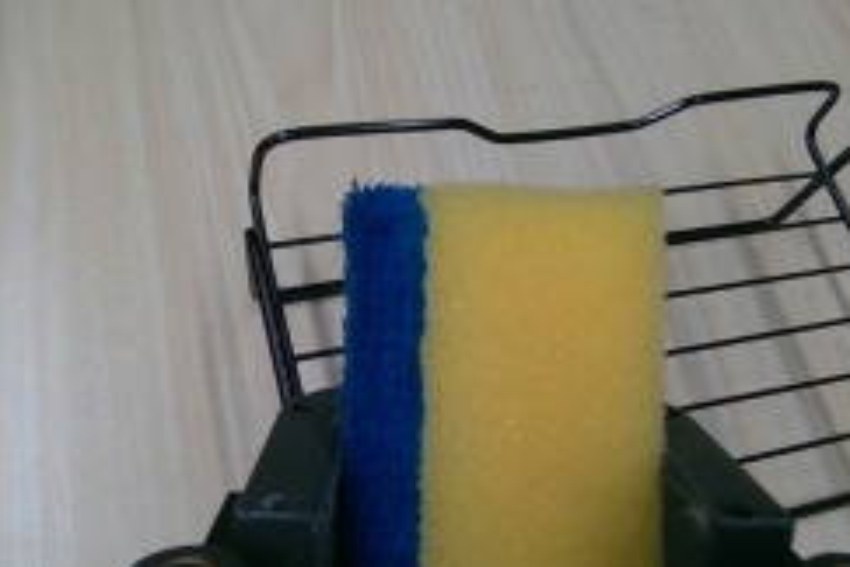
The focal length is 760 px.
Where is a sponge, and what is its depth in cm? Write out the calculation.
Location: (501, 414)
Endpoints: (346, 497), (654, 500)
Size in the image = √((654 − 346)² + (500 − 497)²) = 308 px
True size ≈ 3.1 cm
Depth = focal length × true size / size in the image = 760 × 3.1 / 308 = 7.6 cm
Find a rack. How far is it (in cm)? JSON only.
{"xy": [813, 215], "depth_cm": 29.5}
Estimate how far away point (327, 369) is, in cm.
24.3
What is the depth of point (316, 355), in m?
0.24
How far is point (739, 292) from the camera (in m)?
0.28
